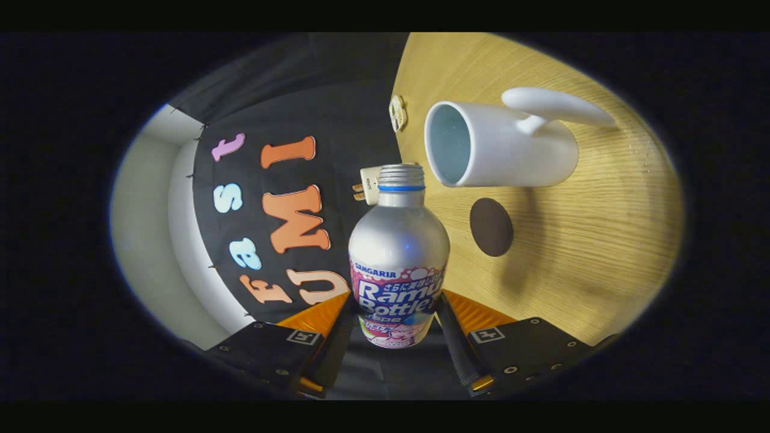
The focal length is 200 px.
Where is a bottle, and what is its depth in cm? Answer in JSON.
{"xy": [399, 239], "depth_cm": 10.1}
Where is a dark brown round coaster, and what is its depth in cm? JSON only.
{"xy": [490, 220], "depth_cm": 25.4}
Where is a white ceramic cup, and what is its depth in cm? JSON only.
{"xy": [495, 146], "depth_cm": 9.4}
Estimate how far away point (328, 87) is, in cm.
71.5
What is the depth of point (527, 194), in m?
0.168
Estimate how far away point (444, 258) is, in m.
0.112
